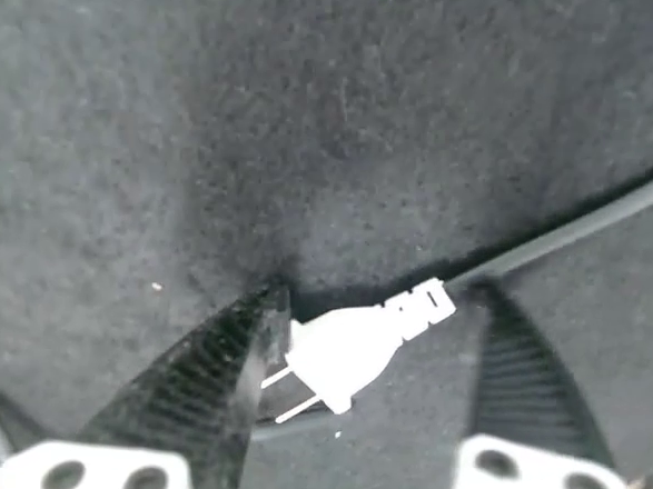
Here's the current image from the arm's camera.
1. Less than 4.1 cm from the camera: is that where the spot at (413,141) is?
no
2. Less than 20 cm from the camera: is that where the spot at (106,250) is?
yes
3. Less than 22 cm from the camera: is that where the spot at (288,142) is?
yes
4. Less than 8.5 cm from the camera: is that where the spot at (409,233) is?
no
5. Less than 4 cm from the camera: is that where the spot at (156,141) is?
no
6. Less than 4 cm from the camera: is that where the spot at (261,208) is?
no
